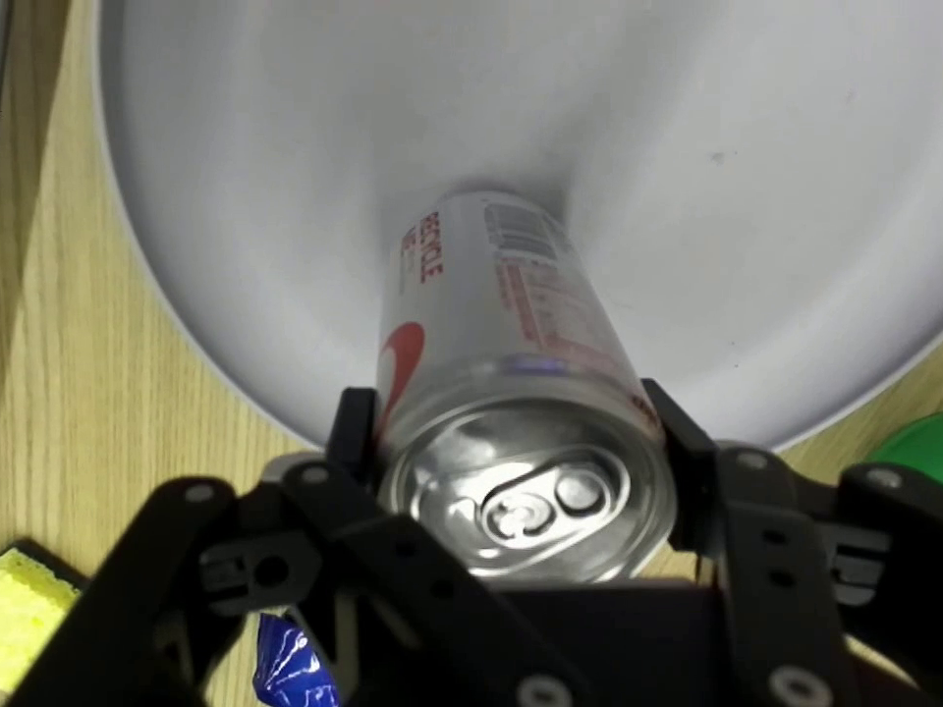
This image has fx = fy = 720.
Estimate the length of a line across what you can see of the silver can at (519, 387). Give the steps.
Real size ≈ 5.2 cm
Opposite edges: (380, 390), (641, 386)
Apparent size = √((641 − 380)² + (390 − 386)²) = 261 px
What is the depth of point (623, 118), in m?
0.20
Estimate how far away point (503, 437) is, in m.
0.13
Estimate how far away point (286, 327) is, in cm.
24.0
